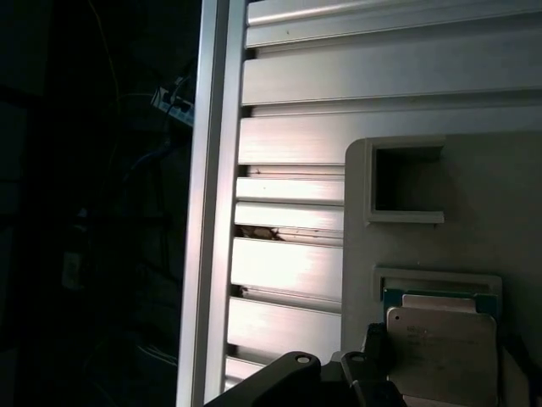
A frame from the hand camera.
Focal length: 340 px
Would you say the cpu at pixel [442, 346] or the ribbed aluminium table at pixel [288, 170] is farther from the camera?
The ribbed aluminium table.
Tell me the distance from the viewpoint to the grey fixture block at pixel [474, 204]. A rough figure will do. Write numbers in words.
Seventeen centimetres.
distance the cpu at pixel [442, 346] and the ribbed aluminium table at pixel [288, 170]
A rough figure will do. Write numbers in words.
Fourteen centimetres.
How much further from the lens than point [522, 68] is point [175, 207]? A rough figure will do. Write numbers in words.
One hundred five centimetres.
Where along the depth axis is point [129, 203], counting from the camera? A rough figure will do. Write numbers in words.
One hundred twenty-nine centimetres.
